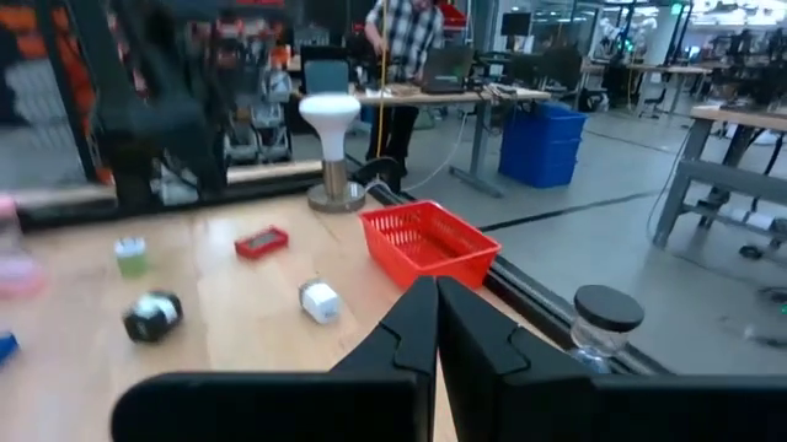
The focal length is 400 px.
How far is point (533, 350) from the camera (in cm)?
6.4
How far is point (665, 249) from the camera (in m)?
2.281
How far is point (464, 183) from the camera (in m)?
3.181
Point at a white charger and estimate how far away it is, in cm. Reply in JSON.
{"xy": [317, 295], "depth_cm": 39.8}
